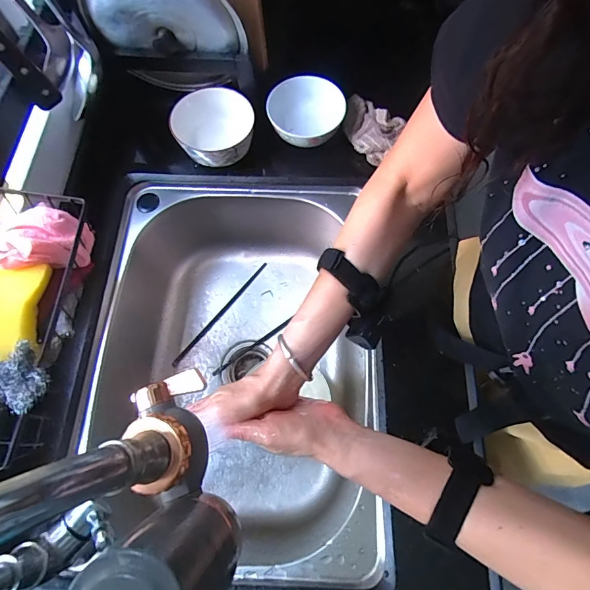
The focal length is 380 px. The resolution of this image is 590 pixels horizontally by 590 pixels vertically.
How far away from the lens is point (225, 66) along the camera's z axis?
0.573 meters

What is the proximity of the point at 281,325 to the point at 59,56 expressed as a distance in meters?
0.525

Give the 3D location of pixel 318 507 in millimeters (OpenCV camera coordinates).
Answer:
(38, 342, 623)

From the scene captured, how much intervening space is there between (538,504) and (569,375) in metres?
0.105

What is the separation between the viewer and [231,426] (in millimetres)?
368

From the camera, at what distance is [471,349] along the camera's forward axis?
42.8 centimetres

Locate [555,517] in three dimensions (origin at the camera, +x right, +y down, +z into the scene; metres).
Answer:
(0.181, 0.154, 0.265)

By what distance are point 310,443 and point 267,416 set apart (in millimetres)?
51

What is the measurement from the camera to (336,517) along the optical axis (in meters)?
0.528

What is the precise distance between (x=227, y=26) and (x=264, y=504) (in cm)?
72.5

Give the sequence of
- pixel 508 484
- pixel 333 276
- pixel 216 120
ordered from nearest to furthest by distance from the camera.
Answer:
pixel 508 484, pixel 333 276, pixel 216 120

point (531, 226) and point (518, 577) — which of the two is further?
point (518, 577)

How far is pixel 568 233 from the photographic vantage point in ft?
0.721

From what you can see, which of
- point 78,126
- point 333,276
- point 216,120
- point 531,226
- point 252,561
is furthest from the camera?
point 216,120

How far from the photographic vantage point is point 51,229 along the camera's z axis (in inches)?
14.62

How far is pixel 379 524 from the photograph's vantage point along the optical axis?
0.477 m

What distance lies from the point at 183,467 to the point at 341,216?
19.27 inches

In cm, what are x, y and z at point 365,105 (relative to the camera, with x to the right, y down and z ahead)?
(11.9, -32.0, 63.4)

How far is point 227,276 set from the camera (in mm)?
798

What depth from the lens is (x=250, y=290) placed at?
2.565 feet

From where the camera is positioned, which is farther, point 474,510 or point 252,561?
point 252,561

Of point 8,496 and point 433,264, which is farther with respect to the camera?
point 433,264

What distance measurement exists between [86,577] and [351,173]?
0.597 m
